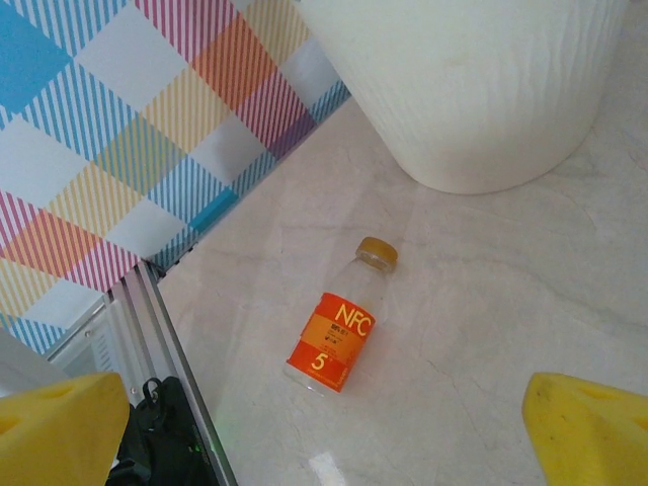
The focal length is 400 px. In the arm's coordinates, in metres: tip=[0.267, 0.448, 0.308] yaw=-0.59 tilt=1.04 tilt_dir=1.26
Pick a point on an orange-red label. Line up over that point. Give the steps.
Orange-red label: pixel (338, 328)
Where the gripper would land: (477, 448)
Error right in the picture ≈ -0.094 m
Error up in the picture ≈ 0.098 m
Picture right, in the arm's axes = (cos(yaw), sin(yaw)) = (cos(-0.59), sin(-0.59)) = (0.831, -0.556)
Picture up, in the arm's axes = (-sin(yaw), cos(yaw)) = (0.556, 0.831)
Move = error right × picture right + error up × picture up = -0.094 × (0.831, -0.556) + 0.098 × (0.556, 0.831) = (-0.024, 0.134) m
Target = tip + move = (0.267, 0.448) + (-0.024, 0.134) = (0.243, 0.582) m
Distance to move = √((-0.024)² + 0.134²) = 0.136 m
Already lined up (within 0.02 m)? 0.136 ≥ 0.02, so no
